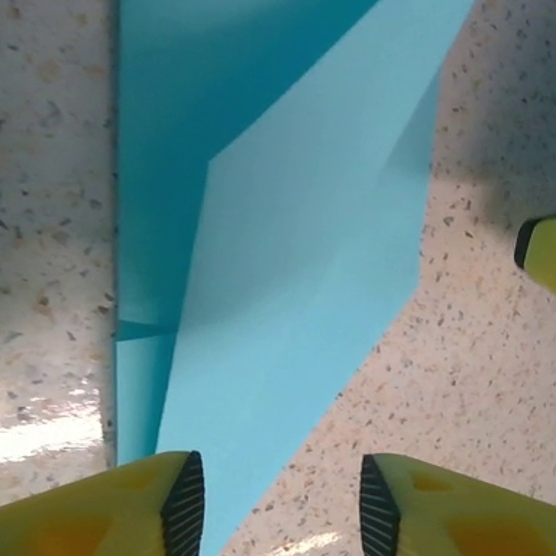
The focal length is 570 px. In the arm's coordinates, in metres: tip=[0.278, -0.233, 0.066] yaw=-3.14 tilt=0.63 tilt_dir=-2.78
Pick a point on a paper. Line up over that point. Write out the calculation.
Paper: at (281, 49)
Where the gripper would land: (156, 364)
Error right in the picture ≈ 0.035 m
Error up in the picture ≈ 0.074 m
Picture right, in the arm's axes = (cos(yaw), sin(yaw)) = (cos(-3.14), sin(-3.14)) = (-1.000, -0.002)
Picture up, in the arm's axes = (-sin(yaw), cos(yaw)) = (0.002, -1.000)
Move = error right × picture right + error up × picture up = 0.035 × (-1.000, -0.002) + 0.074 × (0.002, -1.000) = (-0.035, -0.074) m
New position = tip + move = (0.278, -0.233) + (-0.035, -0.074) = (0.243, -0.307) m
Length of the move = √((-0.035)² + (-0.074)²) = 0.082 m
Lined up before moving (within 0.02 m)? 0.082 ≥ 0.02, so no
